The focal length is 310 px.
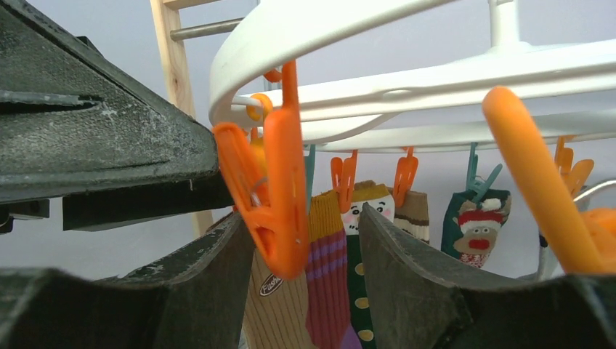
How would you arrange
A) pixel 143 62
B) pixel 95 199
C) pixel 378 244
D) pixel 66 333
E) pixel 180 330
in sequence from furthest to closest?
pixel 143 62, pixel 95 199, pixel 378 244, pixel 180 330, pixel 66 333

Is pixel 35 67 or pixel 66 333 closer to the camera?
pixel 66 333

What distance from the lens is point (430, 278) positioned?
0.066 meters

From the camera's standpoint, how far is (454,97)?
12.1 cm

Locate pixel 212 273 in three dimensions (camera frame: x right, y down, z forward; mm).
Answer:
(-26, 26, 82)

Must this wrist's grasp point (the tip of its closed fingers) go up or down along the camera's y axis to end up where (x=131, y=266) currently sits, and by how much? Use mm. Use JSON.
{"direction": "down", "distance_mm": 128}

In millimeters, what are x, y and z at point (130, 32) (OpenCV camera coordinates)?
(-252, -198, 433)

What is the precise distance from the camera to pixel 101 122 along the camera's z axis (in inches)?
3.16

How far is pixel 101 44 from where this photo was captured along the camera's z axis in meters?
0.417

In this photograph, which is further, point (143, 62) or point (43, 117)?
point (143, 62)

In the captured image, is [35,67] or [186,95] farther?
[186,95]

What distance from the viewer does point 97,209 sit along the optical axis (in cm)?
13.3

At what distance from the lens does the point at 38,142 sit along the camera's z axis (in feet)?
0.245

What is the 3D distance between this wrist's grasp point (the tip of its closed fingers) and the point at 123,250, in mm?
449

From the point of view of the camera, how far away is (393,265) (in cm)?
9.0

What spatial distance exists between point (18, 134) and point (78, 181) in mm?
18

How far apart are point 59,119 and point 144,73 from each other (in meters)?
0.447

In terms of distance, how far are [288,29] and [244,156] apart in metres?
0.039

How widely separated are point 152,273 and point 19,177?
0.038 meters

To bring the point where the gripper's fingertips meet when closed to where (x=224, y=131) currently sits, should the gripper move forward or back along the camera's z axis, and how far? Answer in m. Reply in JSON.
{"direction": "back", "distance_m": 0.058}

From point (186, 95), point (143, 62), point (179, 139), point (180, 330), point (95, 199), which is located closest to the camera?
point (180, 330)

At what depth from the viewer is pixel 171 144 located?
0.084 meters

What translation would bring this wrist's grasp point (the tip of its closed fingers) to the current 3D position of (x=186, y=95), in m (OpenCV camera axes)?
(-0.132, -0.102, 0.187)

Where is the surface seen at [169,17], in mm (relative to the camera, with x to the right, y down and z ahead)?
(-142, -159, 313)

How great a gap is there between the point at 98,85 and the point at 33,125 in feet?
0.058

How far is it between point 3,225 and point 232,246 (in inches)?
3.84

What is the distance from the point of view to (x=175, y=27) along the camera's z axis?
1.056ft
